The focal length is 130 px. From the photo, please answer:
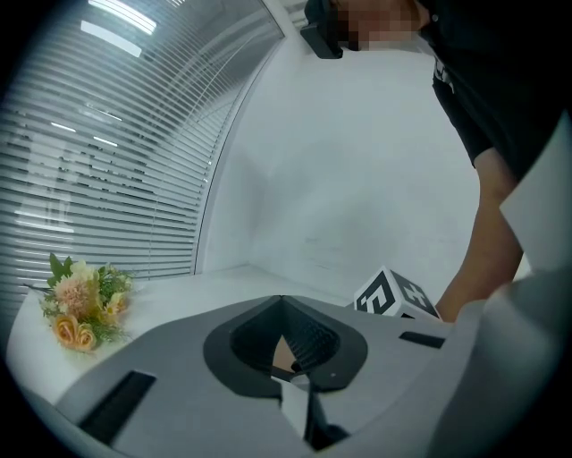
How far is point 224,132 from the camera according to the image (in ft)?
1.490

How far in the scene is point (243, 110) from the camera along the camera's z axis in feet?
1.550

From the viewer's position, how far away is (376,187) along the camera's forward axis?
502 millimetres

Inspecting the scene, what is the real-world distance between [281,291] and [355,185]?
21.03 inches

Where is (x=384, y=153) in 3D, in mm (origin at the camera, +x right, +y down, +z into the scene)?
(458, -351, 492)

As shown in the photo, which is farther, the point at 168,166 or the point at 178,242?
the point at 178,242

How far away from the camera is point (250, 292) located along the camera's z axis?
423 millimetres

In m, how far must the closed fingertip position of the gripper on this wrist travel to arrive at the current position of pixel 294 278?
0.539

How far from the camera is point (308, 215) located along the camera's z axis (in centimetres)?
61.5

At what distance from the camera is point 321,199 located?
0.597 m

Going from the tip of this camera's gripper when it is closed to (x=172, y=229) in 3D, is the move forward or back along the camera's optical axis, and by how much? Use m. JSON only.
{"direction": "forward", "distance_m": 0.258}

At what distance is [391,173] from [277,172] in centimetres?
56.3

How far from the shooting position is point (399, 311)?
2.76 inches

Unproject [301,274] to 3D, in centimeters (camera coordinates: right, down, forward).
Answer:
(7.4, 20.9, 60.5)

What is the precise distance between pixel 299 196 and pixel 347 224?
25.8cm

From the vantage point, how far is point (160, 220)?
1.081 feet

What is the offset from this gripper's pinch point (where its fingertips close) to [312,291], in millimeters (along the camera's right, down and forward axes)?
(102, 204, 414)

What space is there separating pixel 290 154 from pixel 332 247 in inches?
20.96

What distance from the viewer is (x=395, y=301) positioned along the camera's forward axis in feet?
0.264

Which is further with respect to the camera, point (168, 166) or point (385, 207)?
point (385, 207)

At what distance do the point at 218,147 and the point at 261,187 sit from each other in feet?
0.982

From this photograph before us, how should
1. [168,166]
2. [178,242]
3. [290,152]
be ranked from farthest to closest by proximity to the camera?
[290,152], [178,242], [168,166]

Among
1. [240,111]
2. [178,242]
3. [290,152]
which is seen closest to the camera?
[178,242]

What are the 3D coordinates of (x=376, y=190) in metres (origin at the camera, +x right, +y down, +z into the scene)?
(0.389, -0.168, 0.501)

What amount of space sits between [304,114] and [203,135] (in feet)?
2.029

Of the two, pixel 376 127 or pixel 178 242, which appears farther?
pixel 376 127

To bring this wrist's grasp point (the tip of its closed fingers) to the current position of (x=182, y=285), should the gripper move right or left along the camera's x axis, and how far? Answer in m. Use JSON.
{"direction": "left", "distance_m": 0.322}
